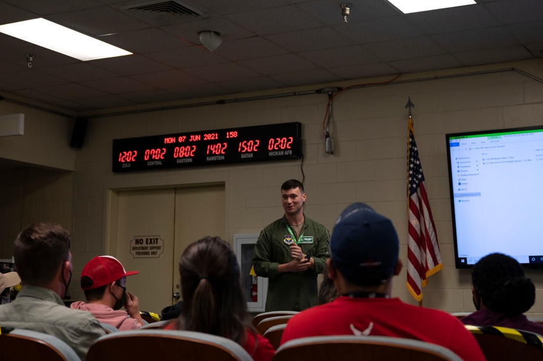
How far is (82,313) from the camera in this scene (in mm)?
1867

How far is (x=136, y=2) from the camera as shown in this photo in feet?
14.7

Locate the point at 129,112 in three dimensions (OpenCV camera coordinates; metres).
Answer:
(-1.59, -0.76, 7.32)

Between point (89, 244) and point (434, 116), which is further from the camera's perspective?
point (89, 244)

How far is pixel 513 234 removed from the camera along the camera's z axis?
211 inches

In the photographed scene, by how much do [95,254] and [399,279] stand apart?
3.46 metres

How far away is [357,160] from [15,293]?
11.7 ft

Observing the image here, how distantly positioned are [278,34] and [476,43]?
162 centimetres

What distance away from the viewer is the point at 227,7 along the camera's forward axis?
4.61 m

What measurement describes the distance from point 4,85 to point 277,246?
3.57 m

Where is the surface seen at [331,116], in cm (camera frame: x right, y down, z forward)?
(58, -63, 636)

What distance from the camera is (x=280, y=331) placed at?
2.08m

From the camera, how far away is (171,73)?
616cm

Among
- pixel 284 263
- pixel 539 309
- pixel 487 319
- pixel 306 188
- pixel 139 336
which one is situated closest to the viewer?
pixel 139 336

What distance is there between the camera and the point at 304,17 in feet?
15.7

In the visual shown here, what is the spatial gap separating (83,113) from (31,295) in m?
5.95

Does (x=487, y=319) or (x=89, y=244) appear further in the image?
(x=89, y=244)

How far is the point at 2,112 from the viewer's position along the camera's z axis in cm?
677

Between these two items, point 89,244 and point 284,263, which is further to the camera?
point 89,244

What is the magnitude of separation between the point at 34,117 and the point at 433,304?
15.1ft

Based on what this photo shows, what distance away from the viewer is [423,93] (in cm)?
602

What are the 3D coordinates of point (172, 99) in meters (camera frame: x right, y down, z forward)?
(-1.08, -0.88, 7.10)

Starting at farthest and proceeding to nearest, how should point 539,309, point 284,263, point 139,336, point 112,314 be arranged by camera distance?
1. point 539,309
2. point 284,263
3. point 112,314
4. point 139,336
